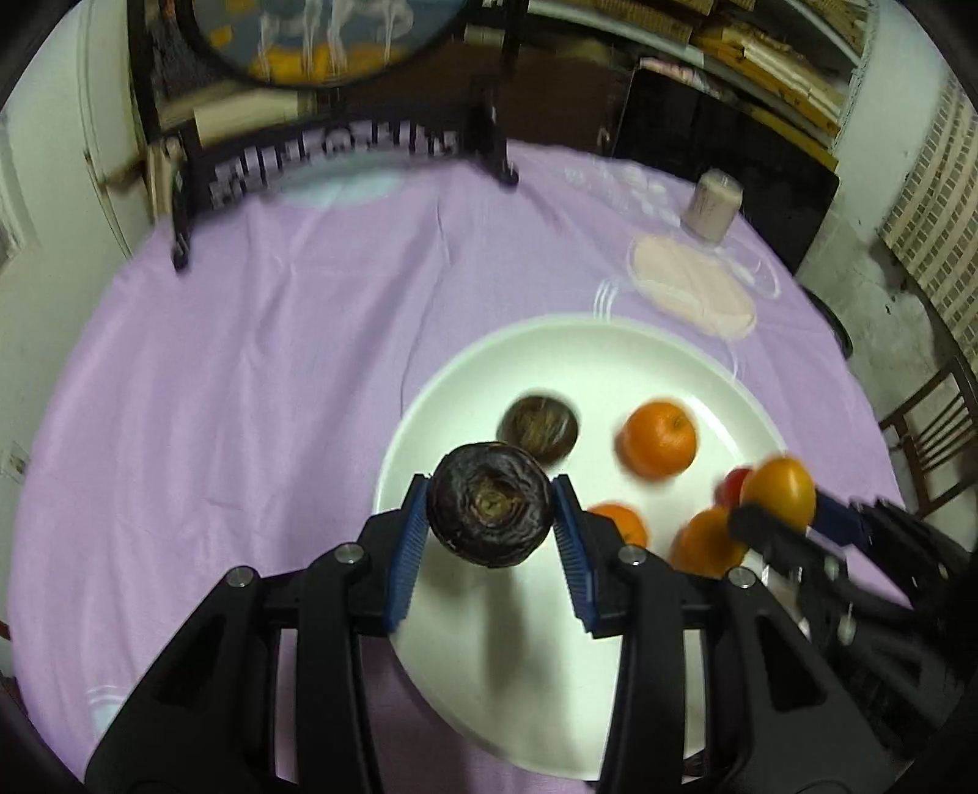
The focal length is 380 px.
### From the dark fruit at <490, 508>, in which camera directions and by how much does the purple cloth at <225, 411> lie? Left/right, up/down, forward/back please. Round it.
0.16m left, 0.02m up, 0.08m forward.

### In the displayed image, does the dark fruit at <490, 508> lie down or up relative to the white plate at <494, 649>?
Up.

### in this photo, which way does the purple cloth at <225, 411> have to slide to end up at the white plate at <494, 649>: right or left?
Right.

